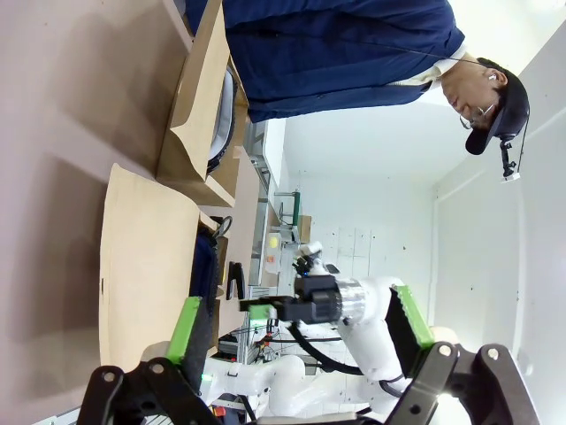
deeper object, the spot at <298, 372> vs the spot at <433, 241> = The spot at <433, 241>.
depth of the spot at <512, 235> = 7.7 feet.
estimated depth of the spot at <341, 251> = 12.6 feet.
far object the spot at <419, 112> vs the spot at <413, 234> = The spot at <413, 234>.
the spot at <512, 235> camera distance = 7.7 feet.
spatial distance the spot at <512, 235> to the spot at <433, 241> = 4.8 feet.
